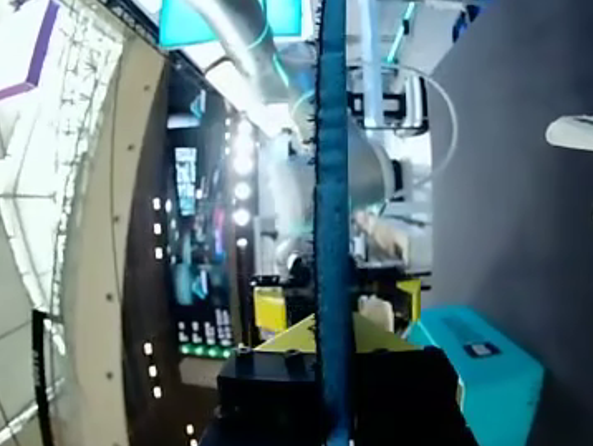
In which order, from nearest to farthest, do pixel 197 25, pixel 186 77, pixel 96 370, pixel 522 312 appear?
pixel 522 312
pixel 197 25
pixel 96 370
pixel 186 77

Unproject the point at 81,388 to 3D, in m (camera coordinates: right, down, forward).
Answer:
(-3.752, 2.942, 4.741)

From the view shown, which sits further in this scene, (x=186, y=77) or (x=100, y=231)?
(x=186, y=77)

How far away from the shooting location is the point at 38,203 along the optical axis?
4268 mm

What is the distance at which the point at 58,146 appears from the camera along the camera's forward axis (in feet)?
14.490

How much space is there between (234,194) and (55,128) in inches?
132.95

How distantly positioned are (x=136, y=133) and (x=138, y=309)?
3.111 m

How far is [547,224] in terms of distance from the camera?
41.6cm

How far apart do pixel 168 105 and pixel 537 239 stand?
6.718m

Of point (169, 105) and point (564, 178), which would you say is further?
point (169, 105)

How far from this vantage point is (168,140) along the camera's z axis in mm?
6206

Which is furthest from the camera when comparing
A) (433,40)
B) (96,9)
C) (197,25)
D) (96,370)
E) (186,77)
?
(186,77)

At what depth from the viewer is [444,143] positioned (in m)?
0.878

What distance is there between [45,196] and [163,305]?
3.045m

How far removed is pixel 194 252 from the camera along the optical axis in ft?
21.146

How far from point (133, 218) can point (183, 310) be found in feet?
6.781

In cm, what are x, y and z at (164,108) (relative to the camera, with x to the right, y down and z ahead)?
(-252.3, -206.0, 601.5)

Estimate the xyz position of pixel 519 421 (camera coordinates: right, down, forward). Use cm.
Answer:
(33.5, 33.2, 40.8)

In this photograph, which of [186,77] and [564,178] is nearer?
[564,178]

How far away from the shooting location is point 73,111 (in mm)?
4491

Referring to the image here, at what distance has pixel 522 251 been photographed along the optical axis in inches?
19.47

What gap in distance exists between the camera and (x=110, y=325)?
208.48 inches

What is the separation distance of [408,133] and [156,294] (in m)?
5.275
